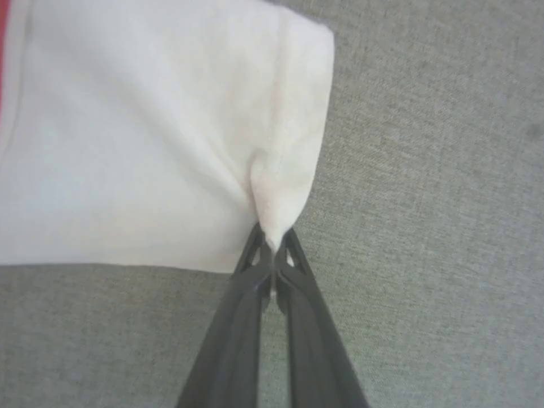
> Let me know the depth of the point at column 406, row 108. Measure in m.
0.104 meters.
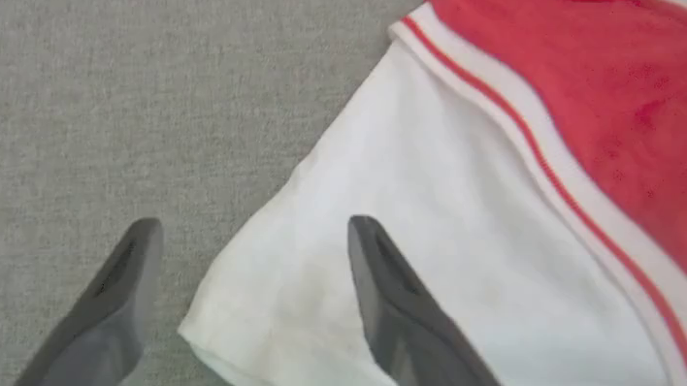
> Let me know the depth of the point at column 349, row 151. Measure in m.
0.160 meters.
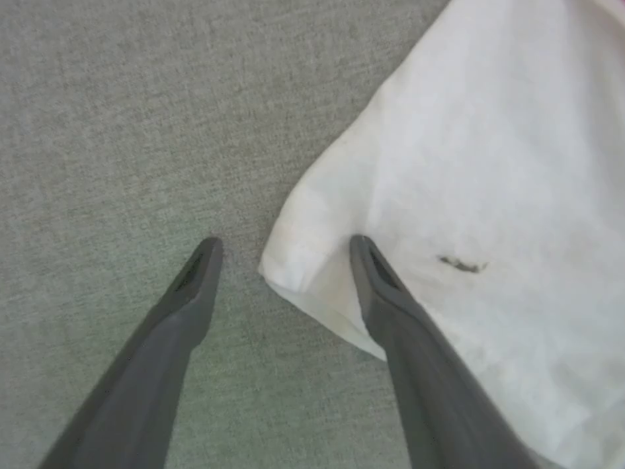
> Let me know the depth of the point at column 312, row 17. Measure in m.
0.092 meters.
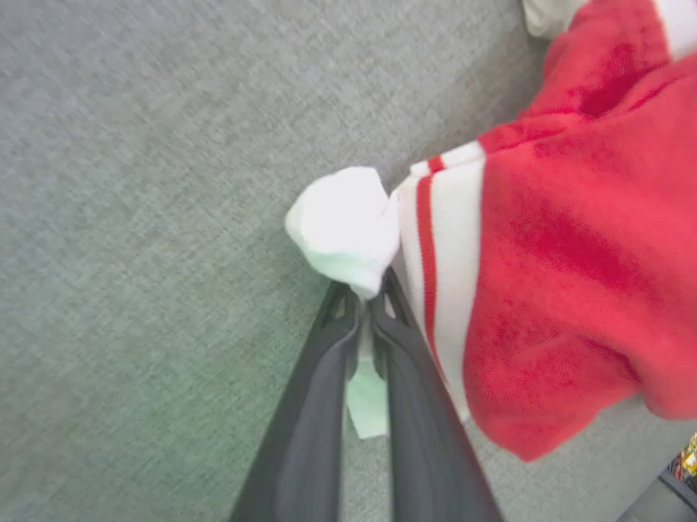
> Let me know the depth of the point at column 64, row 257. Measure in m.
0.085 meters.
